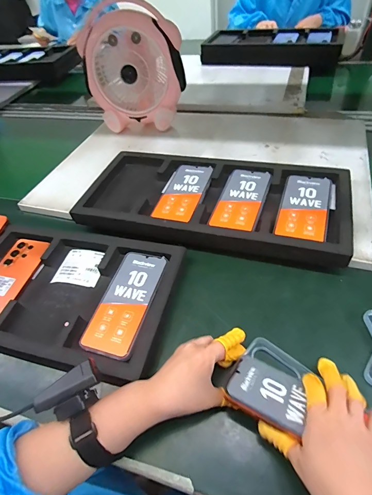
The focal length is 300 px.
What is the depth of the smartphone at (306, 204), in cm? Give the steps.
Opposite edges: (308, 177), (299, 239)
Actual span parallel to the image plane ≈ 10.8 cm
Span in the image = √((308 − 299)² + (239 − 177)²) = 63 px
Depth = focal length × actual span / span in the image = 300 × 10.8 / 63 = 51.4 cm
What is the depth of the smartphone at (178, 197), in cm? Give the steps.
Opposite edges: (150, 216), (211, 167)
Actual span parallel to the image plane ≈ 15.2 cm
Span in the image = √((211 − 150)² + (216 − 167)²) = 78 px
Depth = focal length × actual span / span in the image = 300 × 15.2 / 78 = 58.5 cm
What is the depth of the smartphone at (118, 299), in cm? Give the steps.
Opposite edges: (143, 254), (102, 355)
Actual span parallel to the image plane ≈ 16.7 cm
Span in the image = √((143 − 102)² + (355 − 254)²) = 109 px
Depth = focal length × actual span / span in the image = 300 × 16.7 / 109 = 46.0 cm
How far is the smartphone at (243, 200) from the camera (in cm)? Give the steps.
Opposite edges: (251, 170), (229, 229)
Actual span parallel to the image plane ≈ 11.4 cm
Span in the image = √((251 − 229)² + (229 − 170)²) = 63 px
Depth = focal length × actual span / span in the image = 300 × 11.4 / 63 = 54.3 cm
